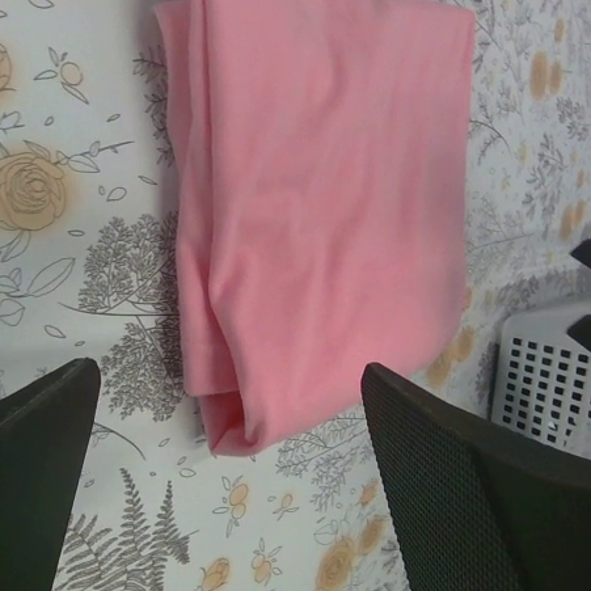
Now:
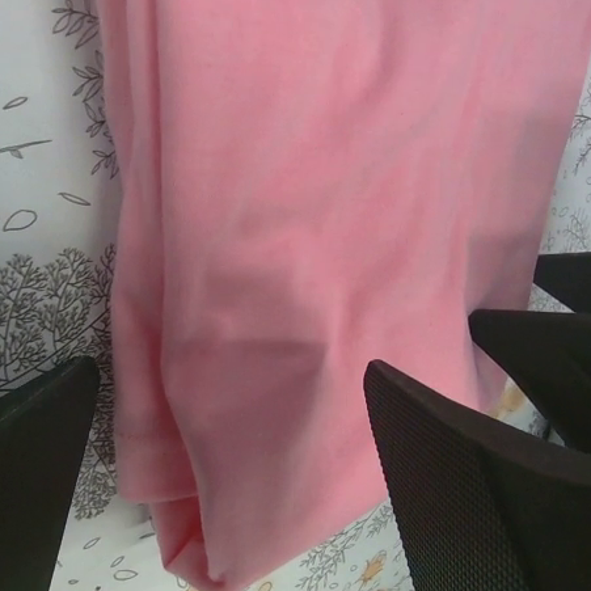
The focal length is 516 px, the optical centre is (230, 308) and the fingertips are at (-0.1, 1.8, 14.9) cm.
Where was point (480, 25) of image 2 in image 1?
[392, 60]
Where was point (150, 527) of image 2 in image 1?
[202, 435]
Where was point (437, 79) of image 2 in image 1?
[369, 95]
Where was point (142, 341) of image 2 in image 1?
[198, 273]
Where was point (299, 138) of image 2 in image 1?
[290, 130]
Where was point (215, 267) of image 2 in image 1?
[245, 216]
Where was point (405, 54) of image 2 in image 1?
[347, 79]
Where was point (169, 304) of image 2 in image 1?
[218, 242]
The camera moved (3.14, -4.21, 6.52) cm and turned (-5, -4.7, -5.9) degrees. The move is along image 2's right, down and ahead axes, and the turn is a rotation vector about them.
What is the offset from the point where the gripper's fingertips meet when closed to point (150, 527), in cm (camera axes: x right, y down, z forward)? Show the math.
In image 1: (202, 435)
Lens distortion: small
With the camera's turn undone = (202, 435) rotated by (5, 4.7, 5.9) degrees = (234, 387)
Shift in y = 387 - 527 = -140 px
Pixels from centre = 387 - 308 = 79 px
Depth = (focal length * move down - pixels from centre * move ahead) / shift = (516 * (-4.21) - 79 * 6.52) / (-140) = (-2172.36 - 515.08) / (-140) = -2687.44 / (-140) = 19.2 cm
Right of the camera = (x - centre x) * depth / focal length = (150 - 230) * 19.2 / 516 = -3.0 cm
Down from the camera = (y - centre y) * depth / focal length = (527 - 308) * 19.2 / 516 = 8.1 cm
Offset = (right, down, depth) - fingertips = (-3.0, 8.1, 19.2) - (-0.1, 1.8, 14.9) = (-2.9, 6.3, 4.3) cm
Between the fingers? no
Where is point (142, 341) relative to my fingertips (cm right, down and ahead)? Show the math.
In image 1: (198, 273)
Lens distortion: small
With the camera's turn undone = (198, 273) rotated by (5, 4.7, 5.9) degrees = (246, 227)
Shift in y = 227 - 341 = -114 px
Pixels from centre = 227 - 308 = -81 px
Depth = (focal length * move down - pixels from centre * move ahead) / shift = (516 * (-4.21) - (-81) * 6.52) / (-114) = (-2172.36 - (-528.12)) / (-114) = -1644.24 / (-114) = 14.4 cm
Right of the camera = (x - centre x) * depth / focal length = (142 - 230) * 14.4 / 516 = -2.5 cm
Down from the camera = (y - centre y) * depth / focal length = (341 - 308) * 14.4 / 516 = 0.9 cm
Offset = (right, down, depth) - fingertips = (-2.5, 0.9, 14.4) - (-0.1, 1.8, 14.9) = (-2.4, -0.9, -0.5) cm
Between the fingers? maybe
